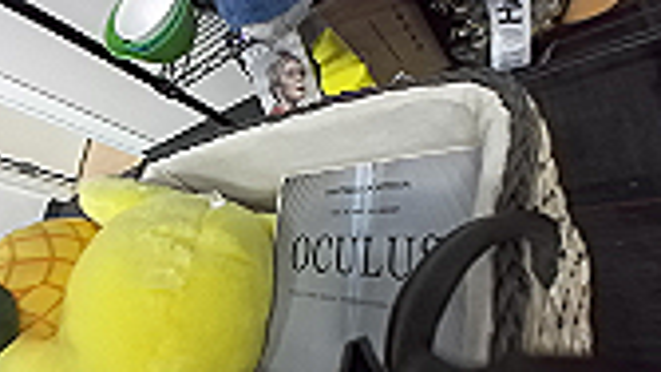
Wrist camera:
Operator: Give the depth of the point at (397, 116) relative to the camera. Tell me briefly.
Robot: Relative to the camera, the point at (397, 116) sits at a depth of 196 millimeters.
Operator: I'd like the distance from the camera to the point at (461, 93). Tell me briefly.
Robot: Measured from the camera, the point at (461, 93) is 173 millimeters away.
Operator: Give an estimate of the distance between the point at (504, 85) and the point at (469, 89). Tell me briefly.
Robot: The point at (469, 89) lies at a distance from the point at (504, 85) of about 16 millimeters.
